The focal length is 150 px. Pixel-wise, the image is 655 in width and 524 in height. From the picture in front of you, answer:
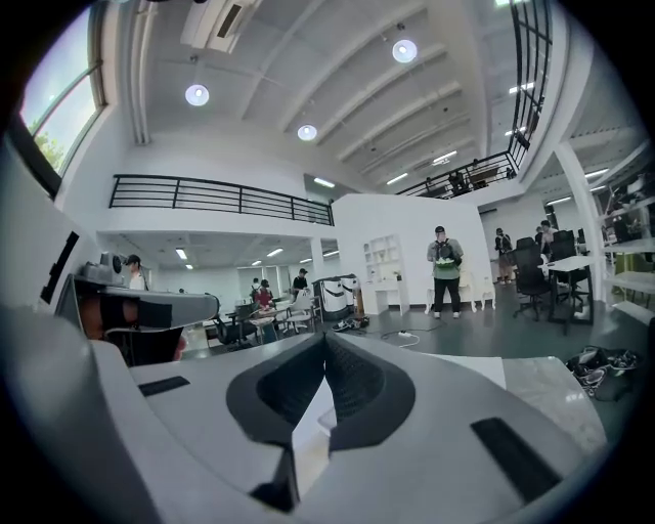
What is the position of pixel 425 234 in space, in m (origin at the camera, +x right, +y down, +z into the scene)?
(2.235, -0.557, 3.223)

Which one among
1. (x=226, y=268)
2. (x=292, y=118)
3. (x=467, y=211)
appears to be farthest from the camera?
(x=226, y=268)

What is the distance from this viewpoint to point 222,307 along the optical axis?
6.42 metres

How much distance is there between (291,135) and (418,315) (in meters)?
6.90

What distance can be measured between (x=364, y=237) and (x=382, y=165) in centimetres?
496.0

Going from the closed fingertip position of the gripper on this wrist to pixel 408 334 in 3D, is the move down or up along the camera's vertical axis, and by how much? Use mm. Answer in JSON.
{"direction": "down", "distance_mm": 1154}

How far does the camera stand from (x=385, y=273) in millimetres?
3900

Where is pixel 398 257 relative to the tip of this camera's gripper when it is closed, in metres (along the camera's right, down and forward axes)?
(1.735, -0.092, 3.517)

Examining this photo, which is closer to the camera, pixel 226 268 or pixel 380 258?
pixel 380 258

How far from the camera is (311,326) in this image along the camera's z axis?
336.5cm

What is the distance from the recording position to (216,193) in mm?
3126

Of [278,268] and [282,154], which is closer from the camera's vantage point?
[282,154]

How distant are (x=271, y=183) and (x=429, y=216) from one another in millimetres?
4371

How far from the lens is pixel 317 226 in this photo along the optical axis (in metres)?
4.81

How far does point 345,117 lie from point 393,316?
645.0 centimetres

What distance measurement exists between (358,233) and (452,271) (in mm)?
2725

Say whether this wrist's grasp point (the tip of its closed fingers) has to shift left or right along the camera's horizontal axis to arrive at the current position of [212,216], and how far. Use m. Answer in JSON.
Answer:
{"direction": "left", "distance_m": 2.535}

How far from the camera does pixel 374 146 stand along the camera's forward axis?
5.67 meters

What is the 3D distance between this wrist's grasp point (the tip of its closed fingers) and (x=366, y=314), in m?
4.03

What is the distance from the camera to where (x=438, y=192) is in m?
4.37

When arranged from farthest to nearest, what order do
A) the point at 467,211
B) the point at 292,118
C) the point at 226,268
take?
1. the point at 226,268
2. the point at 292,118
3. the point at 467,211

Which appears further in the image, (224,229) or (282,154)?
(282,154)

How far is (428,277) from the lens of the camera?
3110 mm

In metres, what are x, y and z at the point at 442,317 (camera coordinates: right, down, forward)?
(2.134, 1.100, 2.414)

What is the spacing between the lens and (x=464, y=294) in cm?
258.7

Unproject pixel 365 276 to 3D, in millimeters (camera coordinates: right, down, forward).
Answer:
(1073, 511, 4347)

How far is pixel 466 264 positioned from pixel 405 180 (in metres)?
6.85
